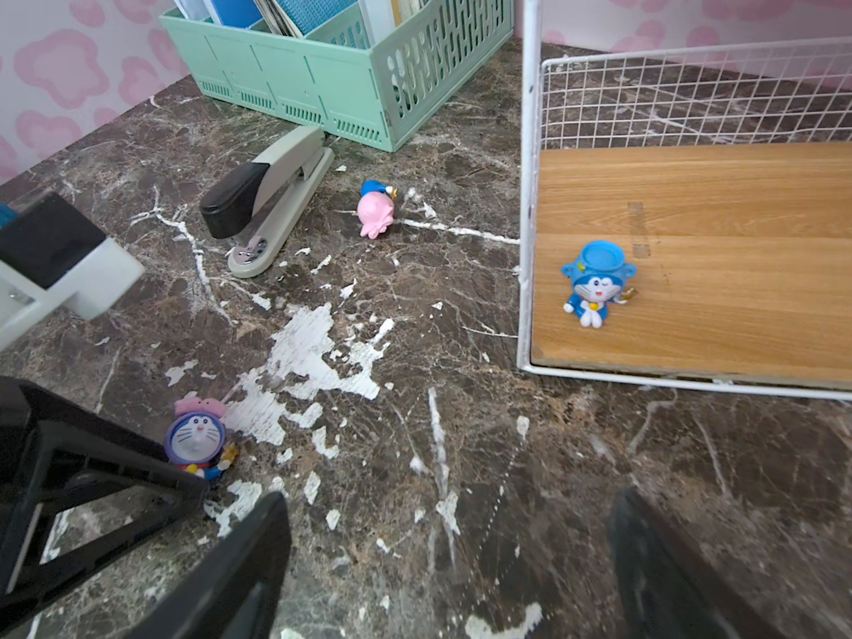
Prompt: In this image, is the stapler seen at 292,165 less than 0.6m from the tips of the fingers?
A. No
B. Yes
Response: B

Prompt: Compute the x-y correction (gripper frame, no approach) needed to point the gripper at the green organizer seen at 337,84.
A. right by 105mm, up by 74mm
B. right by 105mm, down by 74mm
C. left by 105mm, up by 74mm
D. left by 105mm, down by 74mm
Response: C

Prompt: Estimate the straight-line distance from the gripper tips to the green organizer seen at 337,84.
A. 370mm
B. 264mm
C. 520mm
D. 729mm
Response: A

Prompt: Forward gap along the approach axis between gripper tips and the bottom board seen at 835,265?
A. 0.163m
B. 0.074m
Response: A

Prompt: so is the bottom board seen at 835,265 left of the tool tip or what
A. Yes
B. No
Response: B

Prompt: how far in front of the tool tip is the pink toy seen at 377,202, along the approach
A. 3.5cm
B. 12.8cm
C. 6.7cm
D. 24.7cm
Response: D

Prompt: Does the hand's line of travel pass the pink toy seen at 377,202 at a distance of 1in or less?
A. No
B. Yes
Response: A

